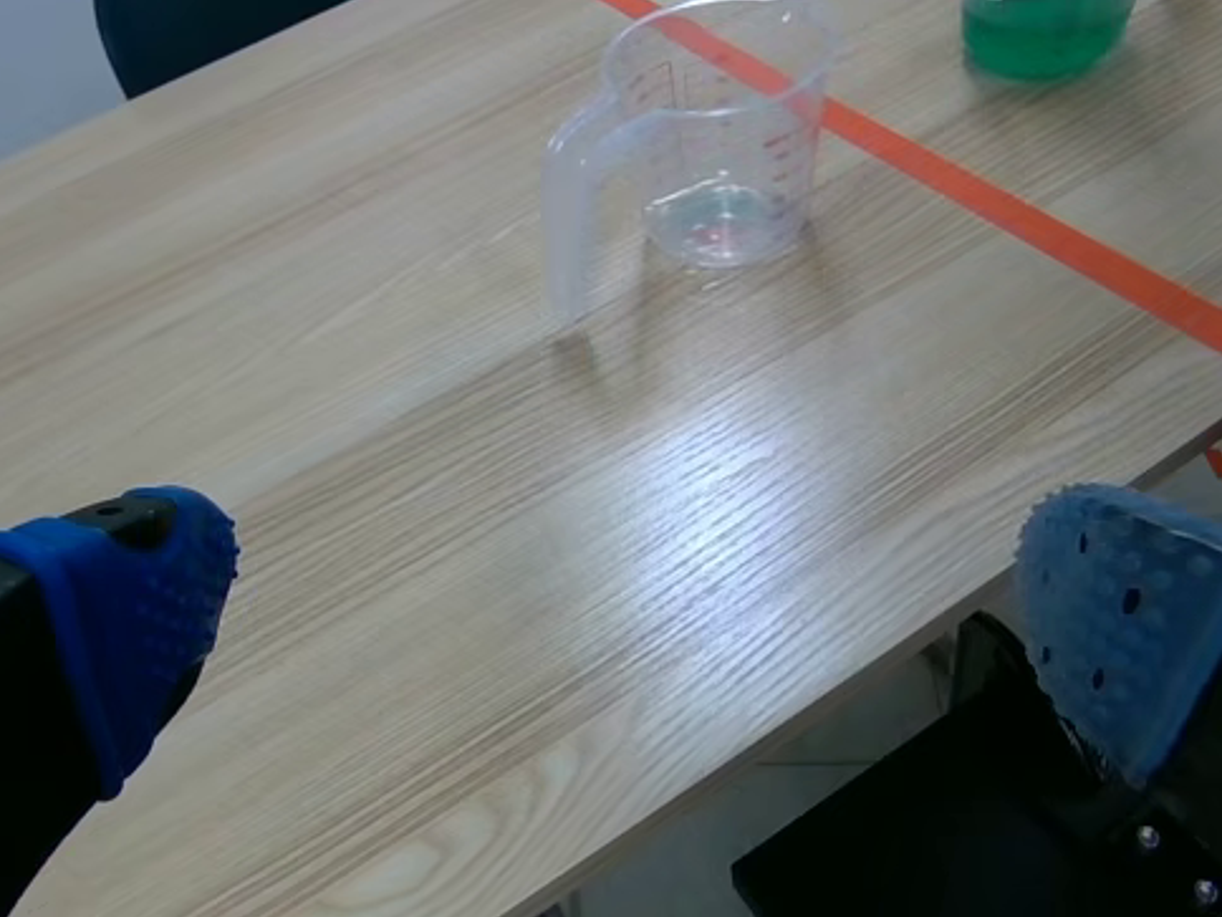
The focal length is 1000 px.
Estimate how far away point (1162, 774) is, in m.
0.088
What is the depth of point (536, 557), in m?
0.362
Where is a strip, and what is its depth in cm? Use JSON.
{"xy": [1132, 281], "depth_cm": 39.1}
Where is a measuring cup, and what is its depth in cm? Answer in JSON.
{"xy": [718, 155], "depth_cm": 38.9}
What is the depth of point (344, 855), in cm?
30.6
